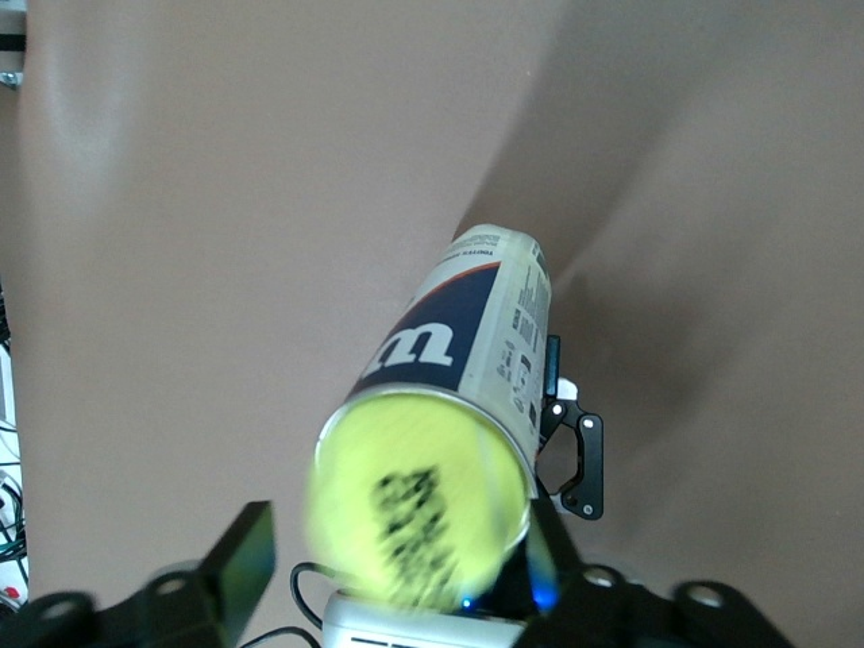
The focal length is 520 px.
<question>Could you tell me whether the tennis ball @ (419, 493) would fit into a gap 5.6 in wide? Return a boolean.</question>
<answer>True</answer>
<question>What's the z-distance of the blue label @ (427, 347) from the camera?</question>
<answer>Approximately 158 mm</answer>
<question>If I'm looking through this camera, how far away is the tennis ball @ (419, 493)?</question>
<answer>Approximately 132 mm</answer>
